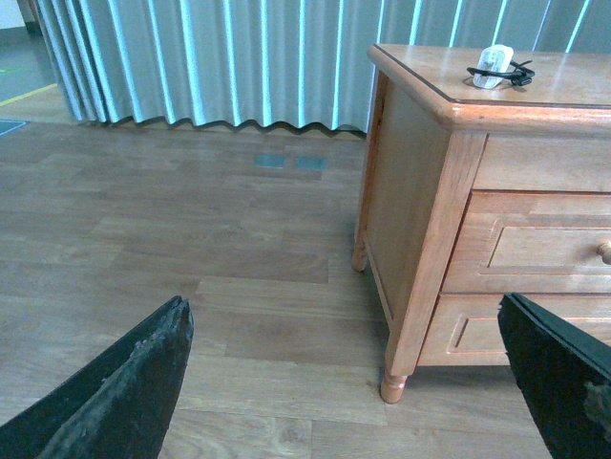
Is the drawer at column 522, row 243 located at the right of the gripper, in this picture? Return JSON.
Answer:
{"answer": true}
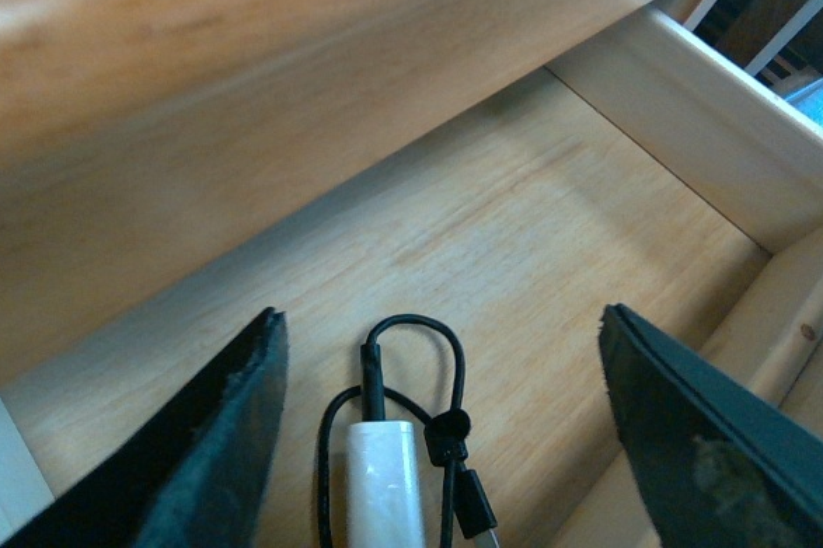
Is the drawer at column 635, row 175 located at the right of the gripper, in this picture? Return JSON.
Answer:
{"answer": true}
